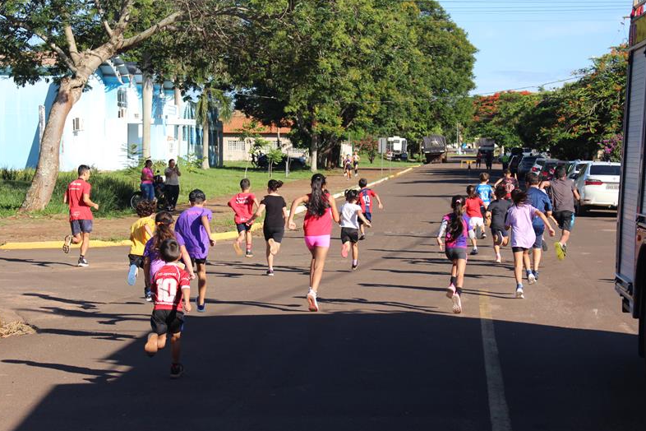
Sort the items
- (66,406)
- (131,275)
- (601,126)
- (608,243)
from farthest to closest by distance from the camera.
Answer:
1. (601,126)
2. (608,243)
3. (131,275)
4. (66,406)

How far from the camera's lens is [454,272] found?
11144 mm

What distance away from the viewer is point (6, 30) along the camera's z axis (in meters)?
24.2

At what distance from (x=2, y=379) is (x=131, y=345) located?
1.72 m

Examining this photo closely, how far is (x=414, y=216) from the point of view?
2777 centimetres

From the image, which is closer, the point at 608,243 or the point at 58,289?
the point at 58,289

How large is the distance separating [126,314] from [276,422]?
5.35 meters

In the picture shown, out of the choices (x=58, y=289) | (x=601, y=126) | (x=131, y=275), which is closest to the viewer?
(x=131, y=275)

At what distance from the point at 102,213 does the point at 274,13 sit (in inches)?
314

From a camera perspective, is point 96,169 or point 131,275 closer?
point 131,275

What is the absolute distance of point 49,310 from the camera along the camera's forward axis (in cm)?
1142

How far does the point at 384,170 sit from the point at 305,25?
165 ft

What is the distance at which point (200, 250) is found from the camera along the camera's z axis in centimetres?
1105

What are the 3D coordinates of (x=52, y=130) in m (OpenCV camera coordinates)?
(-7.68, -2.41, 24.45)

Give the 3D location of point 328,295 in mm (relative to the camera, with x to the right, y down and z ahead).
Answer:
(78, 1163, 12516)

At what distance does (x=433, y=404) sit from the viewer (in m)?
6.60

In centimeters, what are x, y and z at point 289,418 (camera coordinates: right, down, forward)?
(-24, 147, 627)

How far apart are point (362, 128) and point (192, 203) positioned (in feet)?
179

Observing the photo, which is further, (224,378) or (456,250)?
(456,250)

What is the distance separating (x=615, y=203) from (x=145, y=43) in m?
15.5

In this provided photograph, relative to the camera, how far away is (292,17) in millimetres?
22824

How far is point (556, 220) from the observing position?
17.1 m

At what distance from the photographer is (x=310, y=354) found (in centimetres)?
846
